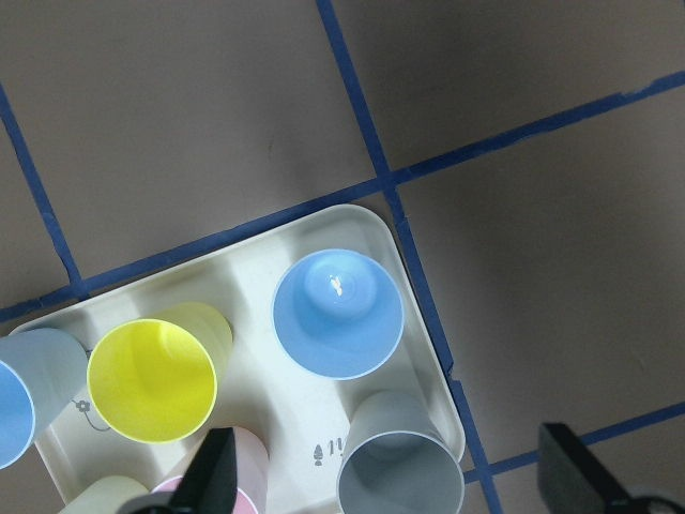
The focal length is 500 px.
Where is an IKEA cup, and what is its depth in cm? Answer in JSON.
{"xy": [337, 313], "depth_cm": 35.3}
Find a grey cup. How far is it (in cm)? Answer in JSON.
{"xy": [398, 471], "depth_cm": 34.7}
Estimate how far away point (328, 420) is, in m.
0.370
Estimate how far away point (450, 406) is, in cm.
36.8
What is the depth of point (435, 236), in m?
0.354
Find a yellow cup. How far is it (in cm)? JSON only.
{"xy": [150, 372], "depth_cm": 32.5}
